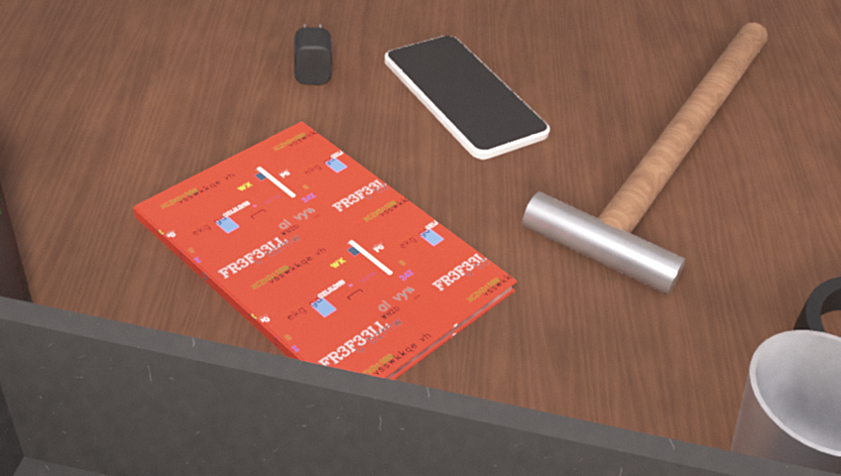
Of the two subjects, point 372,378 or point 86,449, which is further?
point 86,449

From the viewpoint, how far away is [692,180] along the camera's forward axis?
0.77m

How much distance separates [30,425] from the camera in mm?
523

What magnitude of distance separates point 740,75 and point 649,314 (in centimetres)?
28.8

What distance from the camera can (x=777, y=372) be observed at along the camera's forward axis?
0.57m

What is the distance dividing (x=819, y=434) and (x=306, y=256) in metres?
0.33

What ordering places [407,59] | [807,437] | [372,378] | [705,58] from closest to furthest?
[372,378], [807,437], [407,59], [705,58]

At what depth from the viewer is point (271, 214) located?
0.69 metres

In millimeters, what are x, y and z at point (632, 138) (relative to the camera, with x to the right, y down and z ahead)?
(168, -79, 800)

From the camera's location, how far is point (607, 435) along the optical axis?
0.45m

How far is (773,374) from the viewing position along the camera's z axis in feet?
1.87

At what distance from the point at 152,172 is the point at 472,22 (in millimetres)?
331

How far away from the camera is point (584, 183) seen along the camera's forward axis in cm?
75.5

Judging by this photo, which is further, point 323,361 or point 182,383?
point 323,361

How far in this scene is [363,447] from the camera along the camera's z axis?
1.568 ft

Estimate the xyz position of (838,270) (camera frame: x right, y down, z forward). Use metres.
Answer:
(0.295, 0.023, 0.712)

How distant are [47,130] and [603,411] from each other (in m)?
0.45

